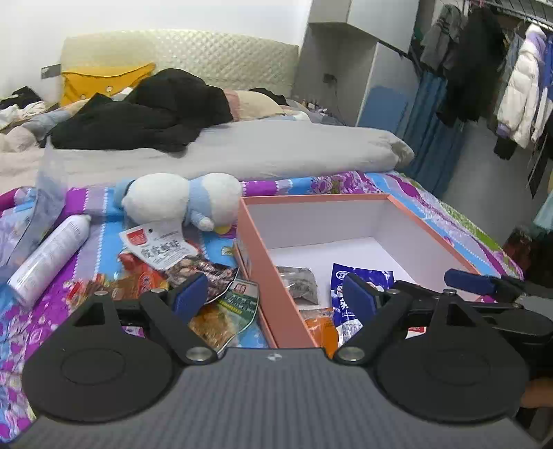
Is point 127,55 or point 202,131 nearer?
point 202,131

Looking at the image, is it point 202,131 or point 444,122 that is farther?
point 444,122

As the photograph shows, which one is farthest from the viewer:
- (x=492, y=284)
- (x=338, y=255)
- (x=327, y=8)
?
(x=327, y=8)

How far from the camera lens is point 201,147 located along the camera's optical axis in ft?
2.391

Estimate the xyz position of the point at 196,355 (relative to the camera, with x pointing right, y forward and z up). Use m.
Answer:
(-0.021, 0.059, -0.036)

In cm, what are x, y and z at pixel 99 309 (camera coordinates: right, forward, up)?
(-6.7, 7.6, -3.5)

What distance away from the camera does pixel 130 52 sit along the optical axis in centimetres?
125.8

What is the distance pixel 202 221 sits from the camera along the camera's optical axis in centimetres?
44.8

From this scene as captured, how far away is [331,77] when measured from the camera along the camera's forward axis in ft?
6.629

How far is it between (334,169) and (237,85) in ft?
4.377

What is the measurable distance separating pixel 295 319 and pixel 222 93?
81.9 cm

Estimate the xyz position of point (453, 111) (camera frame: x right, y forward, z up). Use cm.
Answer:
(108.1, 120.9, 64.9)

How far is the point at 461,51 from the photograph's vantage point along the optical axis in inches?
36.81

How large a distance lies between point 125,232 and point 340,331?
366 mm

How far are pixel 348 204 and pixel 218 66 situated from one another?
1.622m

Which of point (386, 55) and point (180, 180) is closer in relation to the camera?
point (180, 180)

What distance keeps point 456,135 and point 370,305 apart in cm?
243.3

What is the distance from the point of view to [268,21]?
1.597 meters

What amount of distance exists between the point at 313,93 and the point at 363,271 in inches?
80.27

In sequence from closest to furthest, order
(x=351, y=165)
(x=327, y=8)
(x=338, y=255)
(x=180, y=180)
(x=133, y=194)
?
(x=133, y=194) → (x=180, y=180) → (x=338, y=255) → (x=351, y=165) → (x=327, y=8)

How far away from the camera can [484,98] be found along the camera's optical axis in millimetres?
1046

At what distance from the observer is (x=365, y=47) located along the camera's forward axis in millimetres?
1659

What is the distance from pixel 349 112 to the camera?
1977 millimetres
